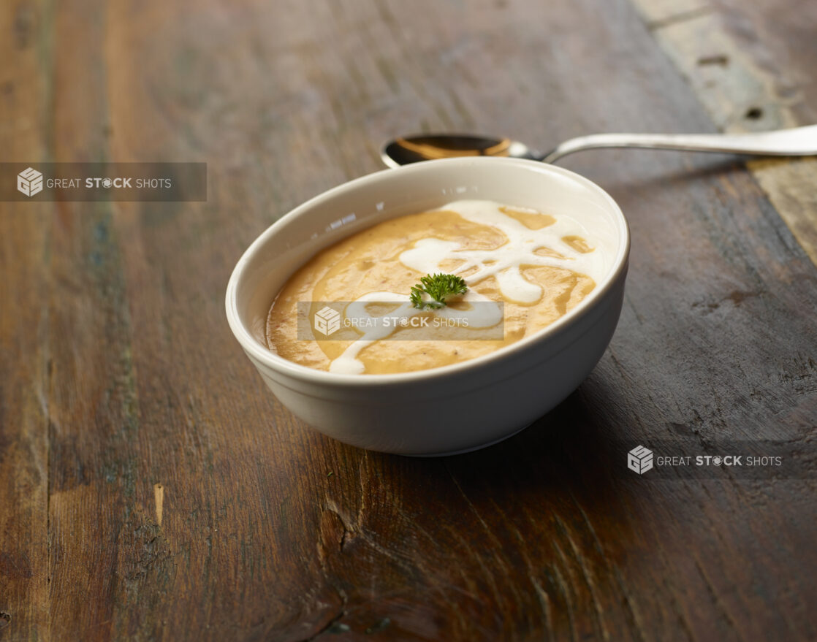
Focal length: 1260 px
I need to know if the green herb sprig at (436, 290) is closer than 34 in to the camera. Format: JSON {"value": true}
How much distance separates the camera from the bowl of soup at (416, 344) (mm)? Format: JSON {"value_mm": 444}
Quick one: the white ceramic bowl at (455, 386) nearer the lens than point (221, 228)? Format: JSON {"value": true}
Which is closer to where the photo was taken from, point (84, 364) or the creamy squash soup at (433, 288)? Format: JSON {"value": "creamy squash soup at (433, 288)"}
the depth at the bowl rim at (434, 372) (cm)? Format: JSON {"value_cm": 40.3}
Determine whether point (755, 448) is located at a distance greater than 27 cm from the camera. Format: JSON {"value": true}
